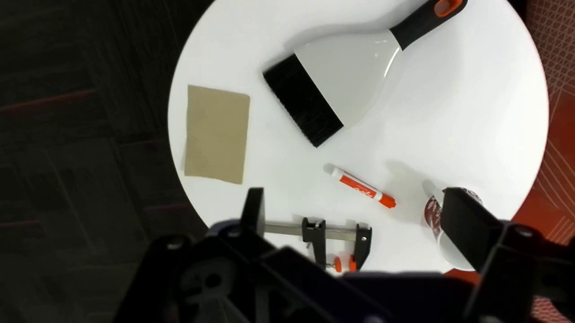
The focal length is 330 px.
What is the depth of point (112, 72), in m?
1.215
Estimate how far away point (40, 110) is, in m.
1.321
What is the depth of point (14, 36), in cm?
121.7
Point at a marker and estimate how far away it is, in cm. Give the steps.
Position in the image: (336, 172)
Edge pixels: (324, 166), (395, 205)
Size in the image = sqrt((395 - 324)^2 + (205 - 166)^2) = 81 px
True size ≈ 13.8 cm
Distance = focal length * true size / size in the image = 330 * 13.8 / 81 = 56.2 cm
